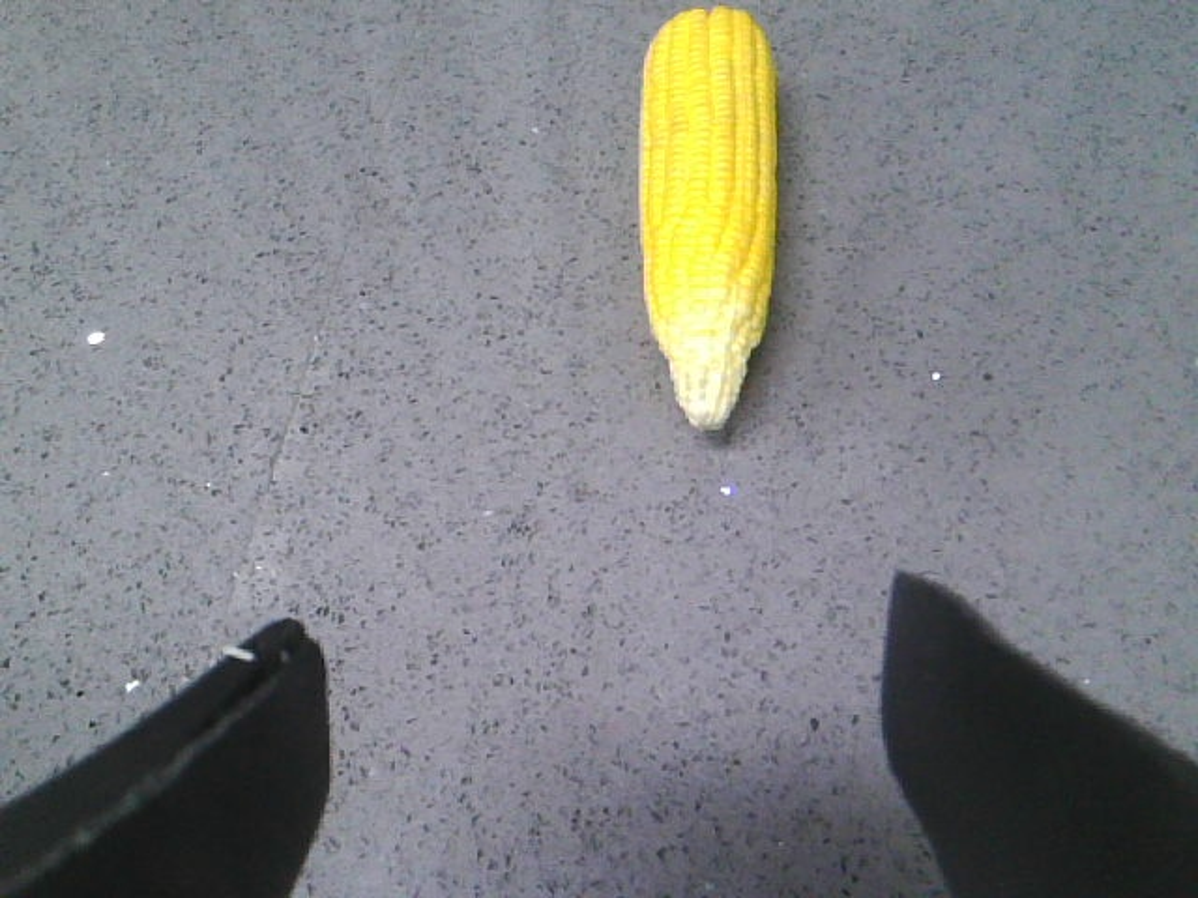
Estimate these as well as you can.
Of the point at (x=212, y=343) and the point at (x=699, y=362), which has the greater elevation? point at (x=699, y=362)
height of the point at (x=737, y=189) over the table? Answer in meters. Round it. 0.04
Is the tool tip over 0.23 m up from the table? No
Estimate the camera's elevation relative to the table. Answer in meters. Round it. 0.26
